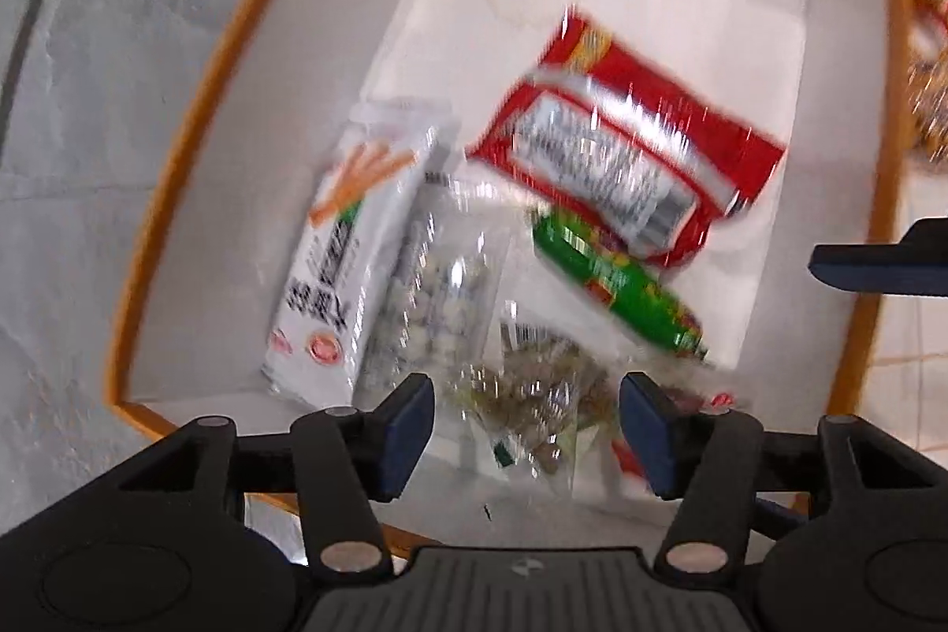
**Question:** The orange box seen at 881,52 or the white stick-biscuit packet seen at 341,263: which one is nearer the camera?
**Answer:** orange box

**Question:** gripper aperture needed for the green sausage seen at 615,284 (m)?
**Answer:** 0.022

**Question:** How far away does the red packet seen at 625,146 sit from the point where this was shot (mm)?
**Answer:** 242

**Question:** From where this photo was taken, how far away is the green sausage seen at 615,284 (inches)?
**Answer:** 9.4

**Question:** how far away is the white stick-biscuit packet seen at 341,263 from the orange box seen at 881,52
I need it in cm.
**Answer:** 22.8

